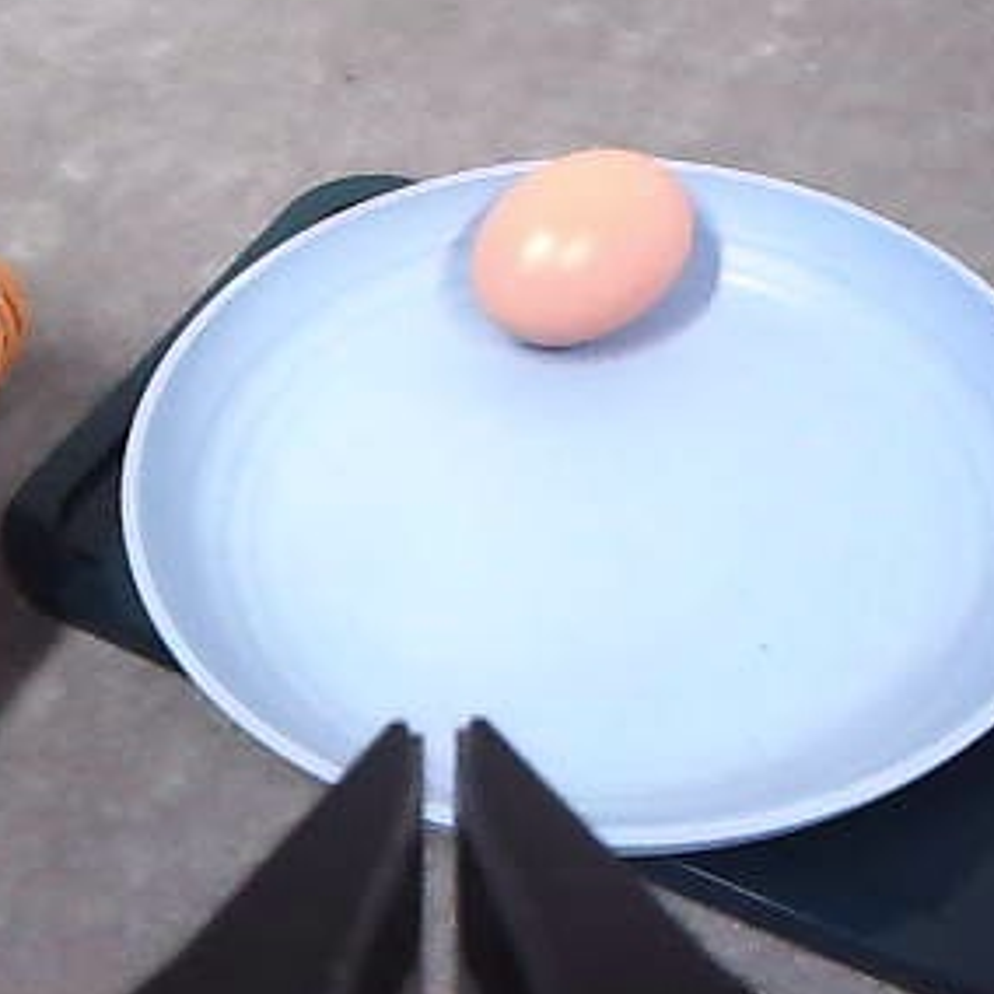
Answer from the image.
how wide the egg is? A rough figure will do. Tell me briefly.

2 in or so.

Tell me how far it is between the plate @ column 747, row 551 and the egg @ column 586, row 243. A rough figure will do. Tell me briefly.

Roughly 3 in in a straight line.

